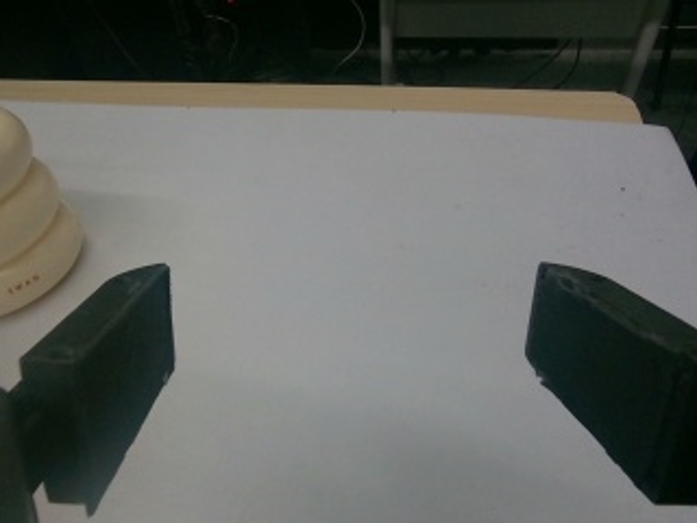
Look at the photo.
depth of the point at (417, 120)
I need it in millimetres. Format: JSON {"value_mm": 388}
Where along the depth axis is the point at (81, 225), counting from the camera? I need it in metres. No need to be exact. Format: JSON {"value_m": 0.32}
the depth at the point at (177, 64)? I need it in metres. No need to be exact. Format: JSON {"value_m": 1.48}
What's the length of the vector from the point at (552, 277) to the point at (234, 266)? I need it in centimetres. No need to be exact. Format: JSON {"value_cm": 22}
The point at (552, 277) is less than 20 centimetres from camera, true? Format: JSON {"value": true}
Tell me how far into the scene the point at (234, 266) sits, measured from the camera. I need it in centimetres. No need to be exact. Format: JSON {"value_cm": 28}
